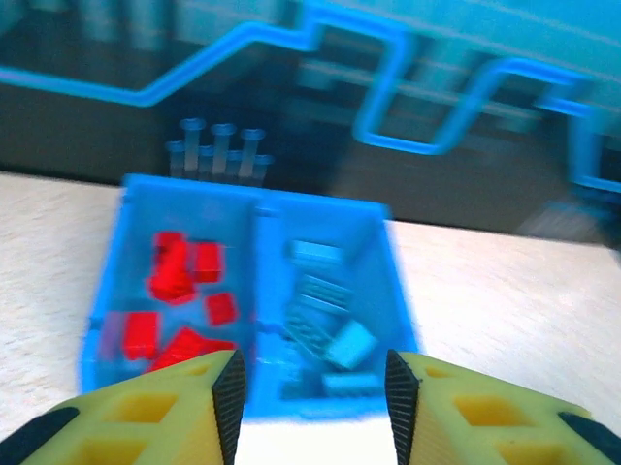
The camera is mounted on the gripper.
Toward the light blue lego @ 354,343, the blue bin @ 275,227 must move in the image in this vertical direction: down.
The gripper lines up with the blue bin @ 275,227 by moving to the left.
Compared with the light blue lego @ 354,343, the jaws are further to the left in the image.
